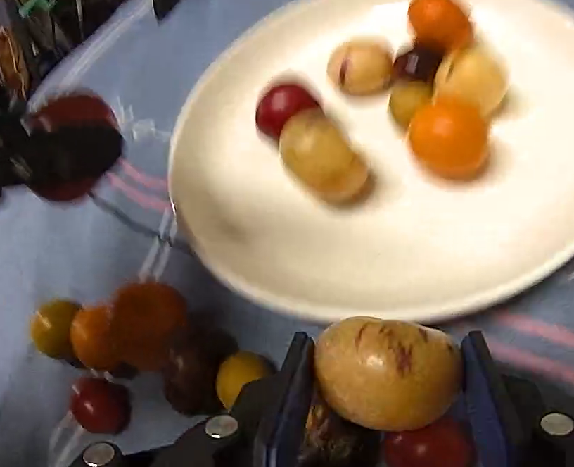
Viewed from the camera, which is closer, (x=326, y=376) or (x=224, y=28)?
(x=326, y=376)

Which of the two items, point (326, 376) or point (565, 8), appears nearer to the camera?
point (326, 376)

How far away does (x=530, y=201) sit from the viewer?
173mm

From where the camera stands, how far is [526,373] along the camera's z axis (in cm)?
14.4

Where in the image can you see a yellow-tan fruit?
[390,373]

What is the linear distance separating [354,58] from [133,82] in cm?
25.4

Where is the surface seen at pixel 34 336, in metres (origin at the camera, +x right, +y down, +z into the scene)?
(-0.161, 0.061, 0.231)

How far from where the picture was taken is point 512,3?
0.729ft

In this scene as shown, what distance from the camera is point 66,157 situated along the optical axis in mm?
126

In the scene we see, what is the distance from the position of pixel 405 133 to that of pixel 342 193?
57mm

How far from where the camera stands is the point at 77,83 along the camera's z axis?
447 mm

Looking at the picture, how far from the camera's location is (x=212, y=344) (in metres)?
0.185

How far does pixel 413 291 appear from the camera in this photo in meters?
0.170

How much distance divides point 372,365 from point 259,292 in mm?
81

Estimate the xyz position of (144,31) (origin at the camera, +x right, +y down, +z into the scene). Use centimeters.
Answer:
(-18.3, -23.5, 46.1)

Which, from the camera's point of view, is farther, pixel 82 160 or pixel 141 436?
pixel 141 436

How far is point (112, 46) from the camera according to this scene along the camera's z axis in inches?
18.43

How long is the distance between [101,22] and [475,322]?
1723mm
